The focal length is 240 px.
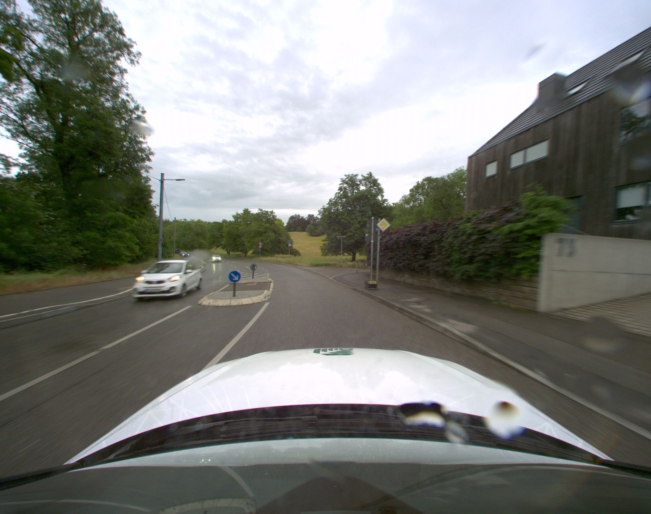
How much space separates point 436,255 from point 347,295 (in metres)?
3.81

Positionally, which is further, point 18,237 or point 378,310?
point 18,237

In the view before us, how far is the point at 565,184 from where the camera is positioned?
10519 millimetres

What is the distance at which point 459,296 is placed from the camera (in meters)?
7.99

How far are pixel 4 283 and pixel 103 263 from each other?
15838 millimetres

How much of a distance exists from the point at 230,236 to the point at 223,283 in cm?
5970

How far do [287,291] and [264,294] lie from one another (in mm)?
1822

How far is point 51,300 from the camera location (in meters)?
8.23

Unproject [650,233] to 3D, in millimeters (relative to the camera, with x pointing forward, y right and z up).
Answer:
(8056, 10610, 711)

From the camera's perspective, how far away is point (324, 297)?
29.2 feet

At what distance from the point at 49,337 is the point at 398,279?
40.0ft

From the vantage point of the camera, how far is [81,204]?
1924cm

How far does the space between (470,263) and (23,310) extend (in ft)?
42.4

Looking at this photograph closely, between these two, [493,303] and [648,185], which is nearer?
[493,303]

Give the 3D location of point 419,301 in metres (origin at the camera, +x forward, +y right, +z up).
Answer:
(7.07, 2.60, -1.32)

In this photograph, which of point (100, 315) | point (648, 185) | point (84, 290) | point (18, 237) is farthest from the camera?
point (18, 237)

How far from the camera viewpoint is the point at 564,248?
225 inches

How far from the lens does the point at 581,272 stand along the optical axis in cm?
587

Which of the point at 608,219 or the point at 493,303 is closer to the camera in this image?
the point at 493,303

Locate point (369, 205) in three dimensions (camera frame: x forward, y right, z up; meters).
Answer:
(32.63, 5.27, 6.60)

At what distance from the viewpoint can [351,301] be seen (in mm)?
8167

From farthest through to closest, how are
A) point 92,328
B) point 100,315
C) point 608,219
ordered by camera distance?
point 608,219 > point 100,315 > point 92,328

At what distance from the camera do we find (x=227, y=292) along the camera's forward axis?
9512 mm
